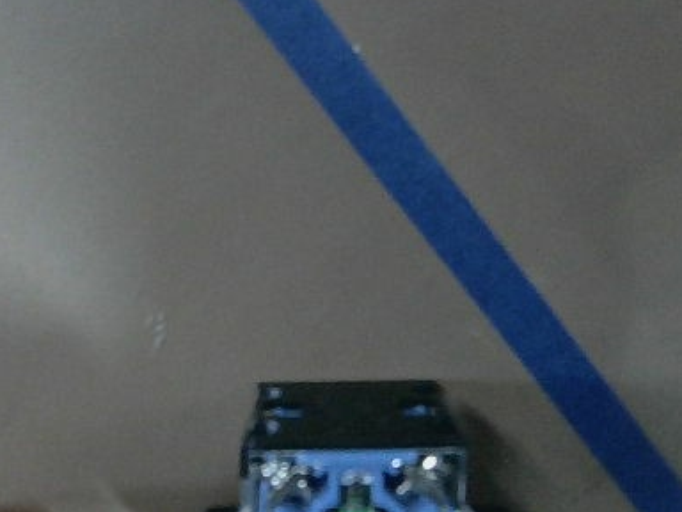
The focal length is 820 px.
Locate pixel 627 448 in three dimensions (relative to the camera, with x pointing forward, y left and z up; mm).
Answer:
(158, -54, -36)

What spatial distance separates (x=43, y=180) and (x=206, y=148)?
0.094ft

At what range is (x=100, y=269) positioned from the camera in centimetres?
14.4

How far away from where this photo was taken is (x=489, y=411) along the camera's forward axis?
0.155 meters

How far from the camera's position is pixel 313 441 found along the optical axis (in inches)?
4.90

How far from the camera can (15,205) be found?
0.140 meters

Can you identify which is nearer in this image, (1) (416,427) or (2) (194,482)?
(1) (416,427)

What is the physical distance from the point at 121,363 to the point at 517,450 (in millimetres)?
76

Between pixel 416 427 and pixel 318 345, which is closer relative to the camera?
pixel 416 427

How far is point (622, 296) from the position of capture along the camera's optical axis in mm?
151

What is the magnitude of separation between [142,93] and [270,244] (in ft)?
0.111

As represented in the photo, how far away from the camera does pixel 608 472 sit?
0.522 feet

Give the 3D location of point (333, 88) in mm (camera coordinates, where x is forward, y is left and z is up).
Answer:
(139, 1, 29)

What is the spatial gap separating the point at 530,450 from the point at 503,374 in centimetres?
1.6

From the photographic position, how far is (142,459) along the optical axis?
6.00 inches

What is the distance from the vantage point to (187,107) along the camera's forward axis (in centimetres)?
13.8

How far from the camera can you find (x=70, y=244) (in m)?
0.142

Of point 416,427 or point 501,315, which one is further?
point 501,315

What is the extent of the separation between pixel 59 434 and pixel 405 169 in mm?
80

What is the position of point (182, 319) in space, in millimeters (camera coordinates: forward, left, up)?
(147, 29, -11)

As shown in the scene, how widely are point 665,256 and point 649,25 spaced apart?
0.041m
